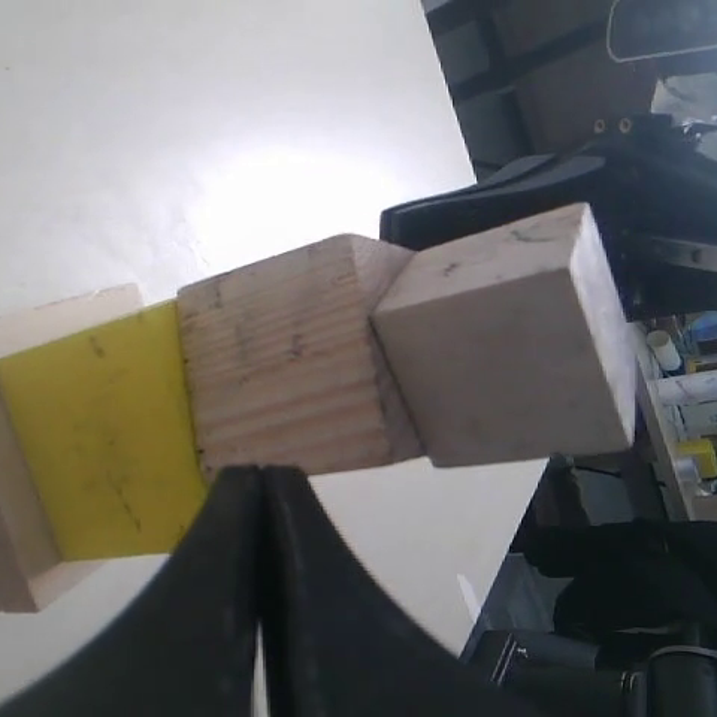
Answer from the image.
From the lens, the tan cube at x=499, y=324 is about 13.7 centimeters away.
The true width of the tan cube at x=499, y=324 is 4.9 centimeters.
